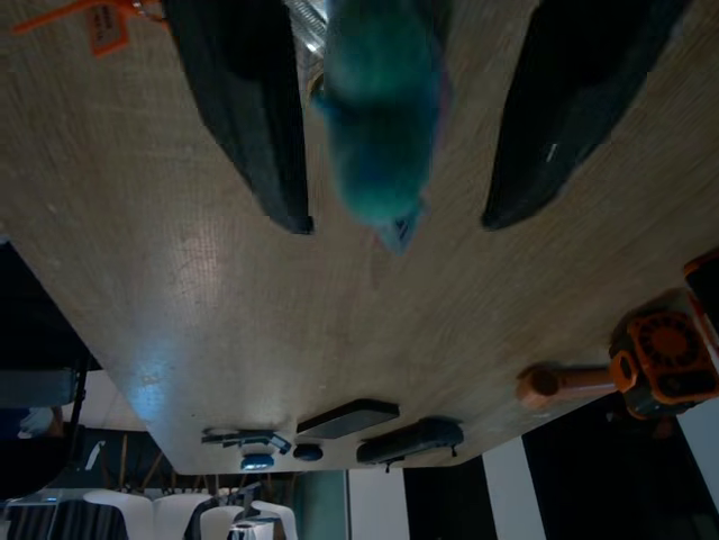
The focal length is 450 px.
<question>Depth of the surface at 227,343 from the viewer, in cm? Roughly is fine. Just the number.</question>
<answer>40</answer>
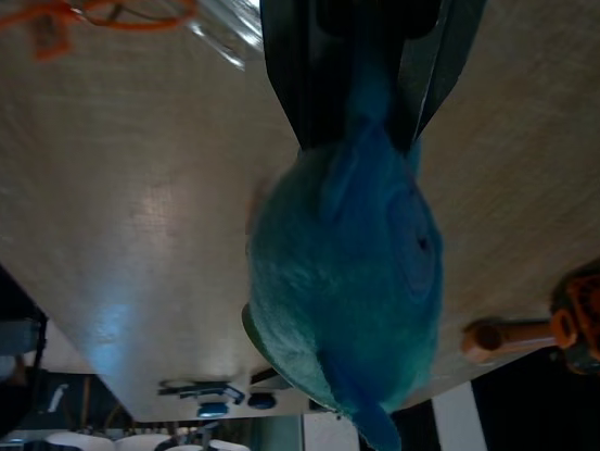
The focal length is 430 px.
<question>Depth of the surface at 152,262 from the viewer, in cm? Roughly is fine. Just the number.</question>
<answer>33</answer>
